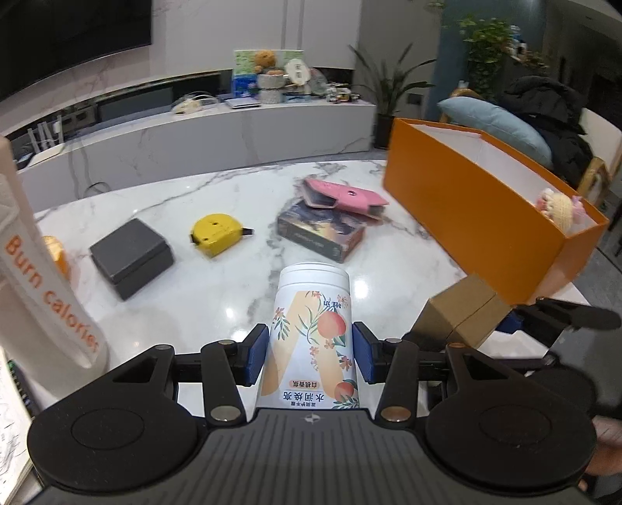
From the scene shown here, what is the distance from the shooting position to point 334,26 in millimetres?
1219

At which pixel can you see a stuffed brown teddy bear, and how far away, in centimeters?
[265,58], 115.3 centimeters

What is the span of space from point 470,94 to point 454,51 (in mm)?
1282

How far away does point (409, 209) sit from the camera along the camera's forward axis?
1.231 ft

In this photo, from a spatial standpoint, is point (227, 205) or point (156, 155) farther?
point (156, 155)

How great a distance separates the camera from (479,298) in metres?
0.176

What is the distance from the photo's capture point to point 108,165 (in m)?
0.969

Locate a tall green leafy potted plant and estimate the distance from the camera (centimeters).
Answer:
[383,83], 143.3 centimeters

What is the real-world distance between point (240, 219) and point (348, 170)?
0.705 ft

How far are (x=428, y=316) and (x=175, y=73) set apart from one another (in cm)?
147.3

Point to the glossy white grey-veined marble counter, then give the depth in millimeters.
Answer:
(218, 295), 252 millimeters

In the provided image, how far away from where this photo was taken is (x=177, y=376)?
0.083 meters

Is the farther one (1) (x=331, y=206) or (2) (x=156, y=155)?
(2) (x=156, y=155)

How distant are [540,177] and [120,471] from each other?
0.504m

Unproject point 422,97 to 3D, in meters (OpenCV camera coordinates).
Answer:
(0.802, -1.189, 1.778)

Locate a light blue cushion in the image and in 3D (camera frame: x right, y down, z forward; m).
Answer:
(494,120), at (0.539, -0.415, 0.667)

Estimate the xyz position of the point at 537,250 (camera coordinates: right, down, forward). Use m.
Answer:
(0.197, -0.008, 0.199)

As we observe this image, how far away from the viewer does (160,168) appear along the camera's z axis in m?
1.114

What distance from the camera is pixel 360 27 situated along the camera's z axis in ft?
4.176

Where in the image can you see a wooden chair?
[594, 175]

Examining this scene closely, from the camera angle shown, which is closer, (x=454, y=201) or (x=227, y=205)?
(x=454, y=201)

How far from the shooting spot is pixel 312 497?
0.037 meters
